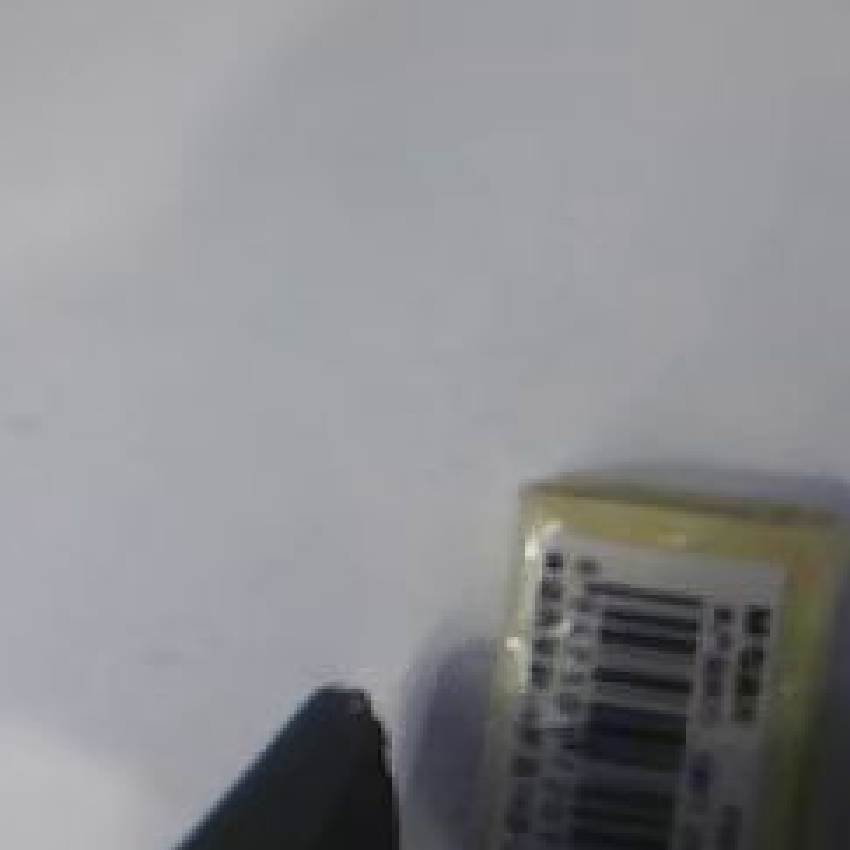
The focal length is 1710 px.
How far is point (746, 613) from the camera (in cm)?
10.9
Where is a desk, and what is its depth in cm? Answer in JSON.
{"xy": [40, 22], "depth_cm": 12.7}
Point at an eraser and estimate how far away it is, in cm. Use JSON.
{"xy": [662, 729], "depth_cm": 10.9}
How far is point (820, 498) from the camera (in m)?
0.12
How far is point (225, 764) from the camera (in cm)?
12.8
